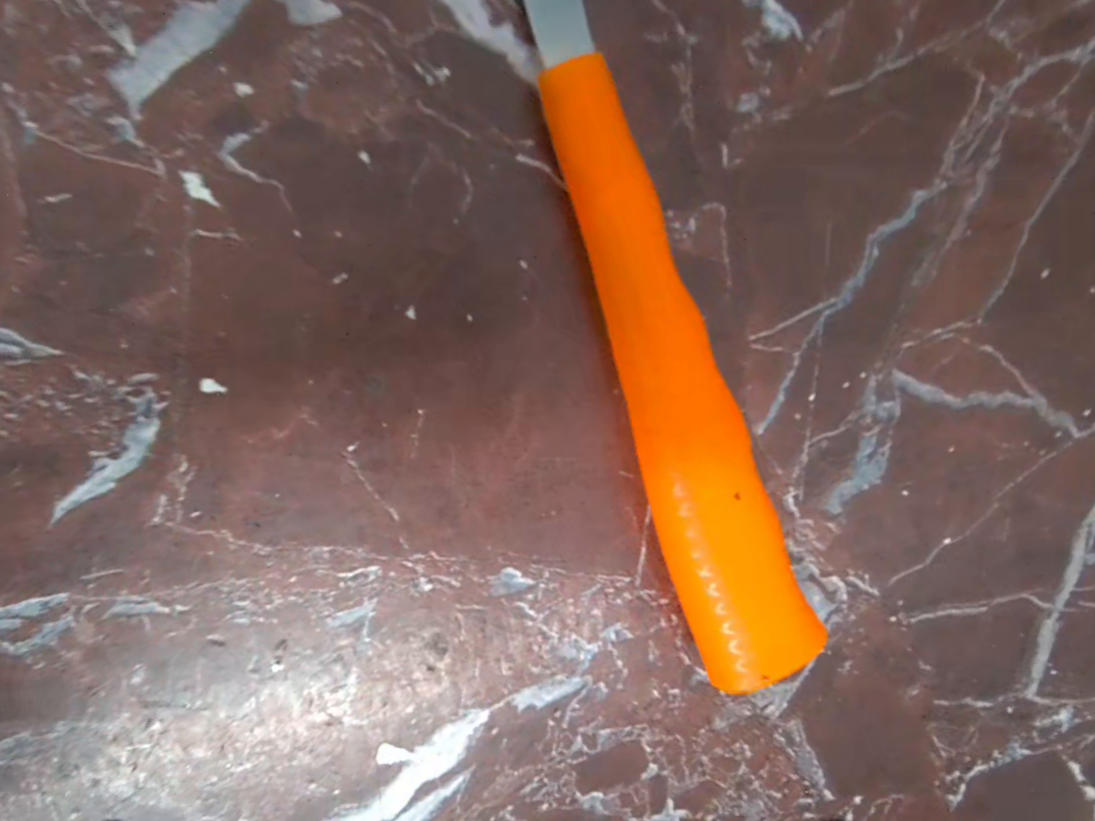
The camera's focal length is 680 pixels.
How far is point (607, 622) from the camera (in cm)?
18.3
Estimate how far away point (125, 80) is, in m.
0.142
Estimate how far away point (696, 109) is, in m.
0.159
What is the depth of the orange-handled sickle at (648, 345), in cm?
14.9
